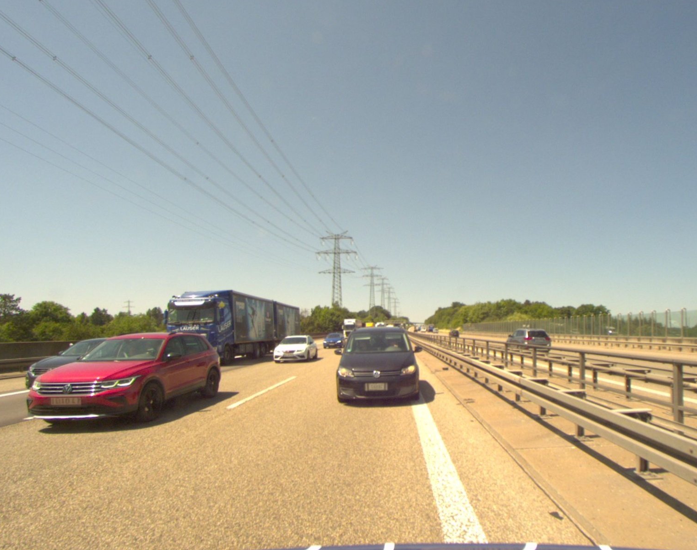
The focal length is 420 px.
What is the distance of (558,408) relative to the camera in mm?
4462

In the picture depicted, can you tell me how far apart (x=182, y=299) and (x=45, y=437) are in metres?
14.3

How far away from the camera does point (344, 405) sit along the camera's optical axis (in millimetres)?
8392

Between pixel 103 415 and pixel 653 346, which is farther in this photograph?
pixel 653 346

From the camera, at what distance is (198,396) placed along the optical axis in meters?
9.90

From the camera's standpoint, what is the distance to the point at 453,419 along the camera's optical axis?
718cm

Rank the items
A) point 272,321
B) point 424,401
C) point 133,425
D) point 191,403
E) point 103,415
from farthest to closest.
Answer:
point 272,321 > point 191,403 > point 424,401 > point 133,425 > point 103,415

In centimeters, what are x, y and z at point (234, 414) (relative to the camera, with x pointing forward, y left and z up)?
(876, 238, -294)

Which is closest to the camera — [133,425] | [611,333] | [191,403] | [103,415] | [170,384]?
[103,415]

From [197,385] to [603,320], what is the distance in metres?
48.6

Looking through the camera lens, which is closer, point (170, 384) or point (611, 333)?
point (170, 384)

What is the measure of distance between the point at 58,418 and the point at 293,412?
155 inches

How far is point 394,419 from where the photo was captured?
7.47 meters

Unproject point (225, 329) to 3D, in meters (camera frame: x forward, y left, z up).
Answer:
(21.80, 6.15, -2.82)

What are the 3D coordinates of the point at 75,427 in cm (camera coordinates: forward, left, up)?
(780, 490, -280)

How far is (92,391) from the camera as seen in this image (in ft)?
23.1

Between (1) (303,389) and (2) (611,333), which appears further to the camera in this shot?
(2) (611,333)

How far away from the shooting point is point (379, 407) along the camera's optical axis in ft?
28.5

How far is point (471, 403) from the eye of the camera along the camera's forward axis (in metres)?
8.24

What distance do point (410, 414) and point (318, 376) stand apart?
7.80 metres

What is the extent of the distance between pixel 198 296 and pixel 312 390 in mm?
11648

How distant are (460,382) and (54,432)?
906cm

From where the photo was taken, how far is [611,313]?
143 ft
